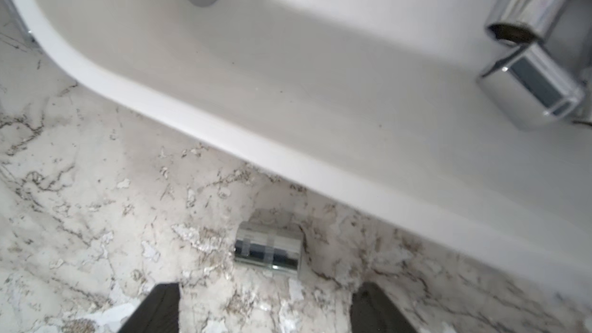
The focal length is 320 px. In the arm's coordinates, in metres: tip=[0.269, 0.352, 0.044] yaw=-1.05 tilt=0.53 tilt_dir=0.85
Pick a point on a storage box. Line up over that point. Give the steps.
Storage box: at (143, 109)
Spot straight below the gripper: (269, 275)
Offset right in the picture ≈ -0.019 m
Offset up in the picture ≈ 0.053 m
Picture right, in the arm's axes = (cos(yaw), sin(yaw)) = (cos(-1.05), sin(-1.05)) = (0.498, -0.867)
Picture up, in the arm's axes = (-sin(yaw), cos(yaw)) = (0.867, 0.498)
Move = offset right · picture right + offset up · picture up = -0.019 · (0.498, -0.867) + 0.053 · (0.867, 0.498) = (0.036, 0.043) m
Goal = tip + move = (0.269, 0.352) + (0.036, 0.043) = (0.305, 0.395) m
Length of the move = √(0.036² + 0.043²) = 0.056 m
Lined up before moving (within 0.02 m)? 0.056 ≥ 0.02, so no
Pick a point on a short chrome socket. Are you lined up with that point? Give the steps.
Short chrome socket: at (266, 248)
Spot straight below the gripper: (269, 275)
Offset right in the picture ≈ 0.000 m
Offset up in the picture ≈ 0.009 m
Picture right, in the arm's axes = (cos(yaw), sin(yaw)) = (cos(-1.05), sin(-1.05)) = (0.498, -0.867)
Picture up, in the arm's axes = (-sin(yaw), cos(yaw)) = (0.867, 0.498)
Move = offset right · picture right + offset up · picture up = 0.000 · (0.498, -0.867) + 0.009 · (0.867, 0.498) = (0.008, 0.004) m
Goal = tip + move = (0.269, 0.352) + (0.008, 0.004) = (0.277, 0.356) m
Length of the move = √(0.008² + 0.004²) = 0.009 m
Lined up (within 0.02 m)? 0.009 < 0.02, so yes
